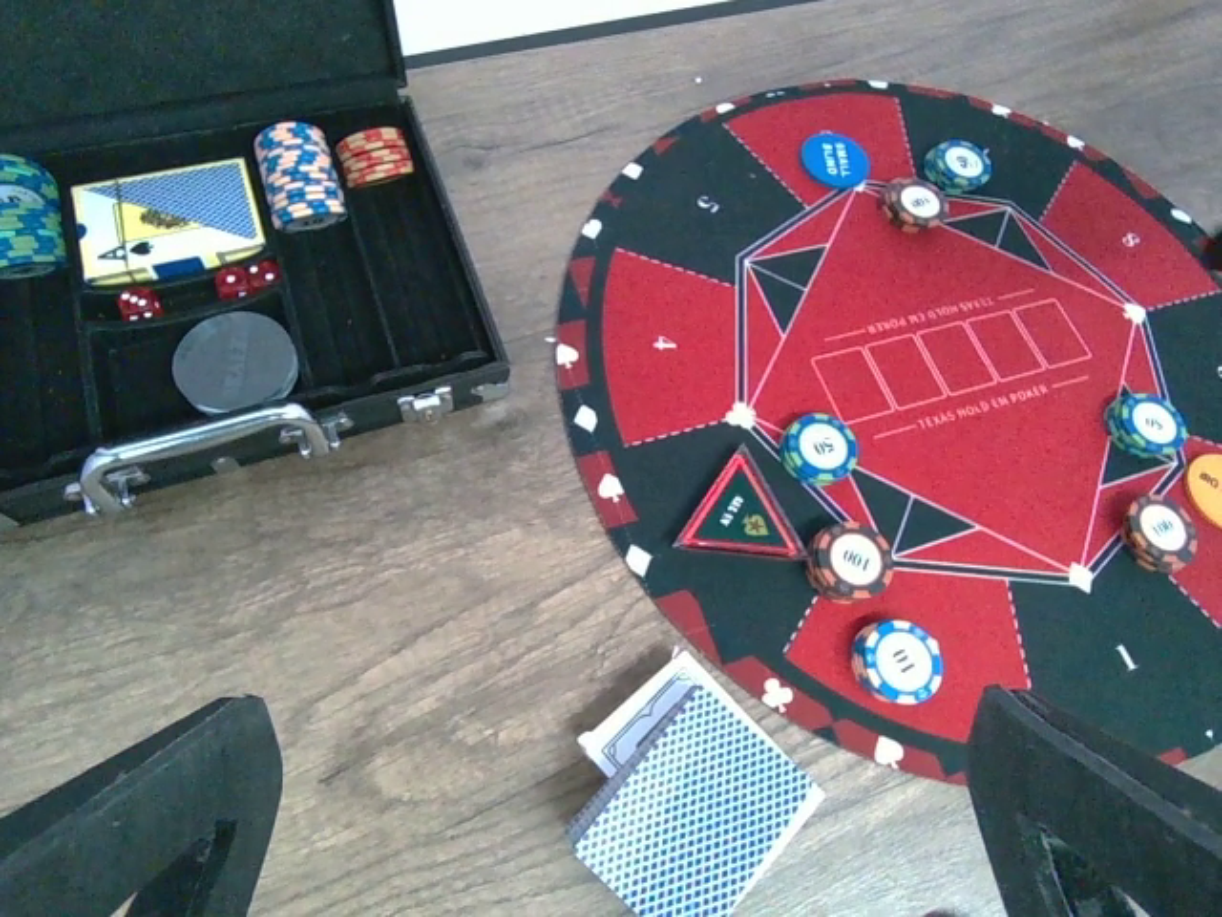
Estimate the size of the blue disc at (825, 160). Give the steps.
True span ≈ 4.7 cm
Endpoints: (802, 160), (867, 160)
Span in the image = 867 - 802 = 65 px
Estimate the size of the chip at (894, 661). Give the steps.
True span ≈ 4.4 cm
Endpoints: (852, 661), (942, 661)
Span in the image = 942 - 852 = 90 px
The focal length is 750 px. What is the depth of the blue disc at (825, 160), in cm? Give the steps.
Depth = focal length * true span / span in the image = 750 * 4.7 / 65 = 54.2 cm
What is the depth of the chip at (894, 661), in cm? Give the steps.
Depth = focal length * true span / span in the image = 750 * 4.4 / 90 = 36.7 cm
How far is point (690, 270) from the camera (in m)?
0.463
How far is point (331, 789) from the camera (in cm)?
32.6
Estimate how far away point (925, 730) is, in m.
0.366
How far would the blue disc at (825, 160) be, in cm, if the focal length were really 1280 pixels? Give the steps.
Depth = focal length * true span / span in the image = 1280 * 4.7 / 65 = 92.6 cm
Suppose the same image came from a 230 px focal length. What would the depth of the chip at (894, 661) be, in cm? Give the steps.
Depth = focal length * true span / span in the image = 230 * 4.4 / 90 = 11.2 cm
